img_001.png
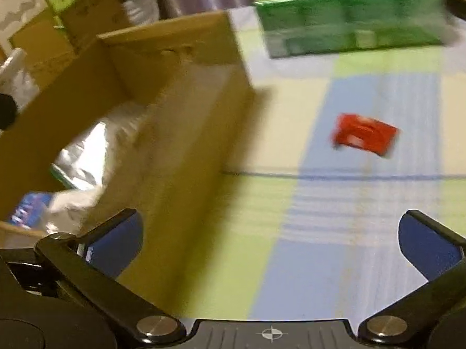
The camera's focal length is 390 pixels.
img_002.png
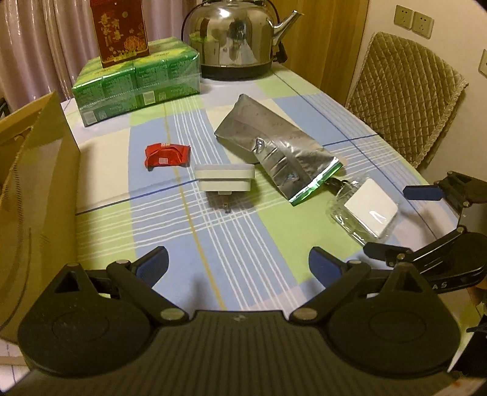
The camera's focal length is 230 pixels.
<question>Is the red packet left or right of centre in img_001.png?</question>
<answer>right</answer>
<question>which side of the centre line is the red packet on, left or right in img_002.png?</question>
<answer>left</answer>
